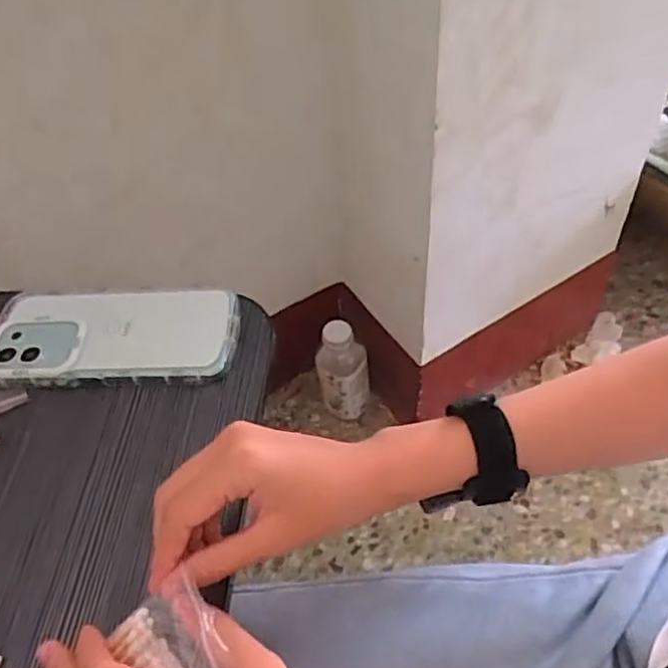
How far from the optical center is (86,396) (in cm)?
43.3

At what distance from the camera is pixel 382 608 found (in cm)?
37.9

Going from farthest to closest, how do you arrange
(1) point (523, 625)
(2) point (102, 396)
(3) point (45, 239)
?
(3) point (45, 239)
(2) point (102, 396)
(1) point (523, 625)

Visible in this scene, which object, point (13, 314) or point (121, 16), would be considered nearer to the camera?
point (13, 314)

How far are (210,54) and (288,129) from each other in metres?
0.11

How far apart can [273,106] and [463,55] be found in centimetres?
21.4

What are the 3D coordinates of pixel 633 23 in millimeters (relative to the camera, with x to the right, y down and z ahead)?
(293, -302, 656)

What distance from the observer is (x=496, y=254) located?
2.516 feet

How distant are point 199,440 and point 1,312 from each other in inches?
7.07

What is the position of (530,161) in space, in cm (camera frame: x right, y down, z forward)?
(20.6, -17.9, 69.5)

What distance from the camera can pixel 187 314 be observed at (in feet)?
1.51

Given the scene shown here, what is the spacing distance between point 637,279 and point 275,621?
3.119ft

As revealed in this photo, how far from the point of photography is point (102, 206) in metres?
0.68

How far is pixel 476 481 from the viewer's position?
343mm

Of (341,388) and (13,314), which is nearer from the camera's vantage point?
(13,314)

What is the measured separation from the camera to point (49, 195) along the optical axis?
2.127 feet

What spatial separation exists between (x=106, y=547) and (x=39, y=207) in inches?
15.58

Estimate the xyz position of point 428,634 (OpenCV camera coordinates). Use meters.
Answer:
(0.054, 0.172, 0.366)

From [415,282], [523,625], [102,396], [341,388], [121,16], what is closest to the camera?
[523,625]

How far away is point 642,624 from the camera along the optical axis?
0.36m

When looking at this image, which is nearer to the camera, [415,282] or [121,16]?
[121,16]

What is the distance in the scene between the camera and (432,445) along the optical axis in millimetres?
340

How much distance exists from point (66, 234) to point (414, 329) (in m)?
0.40
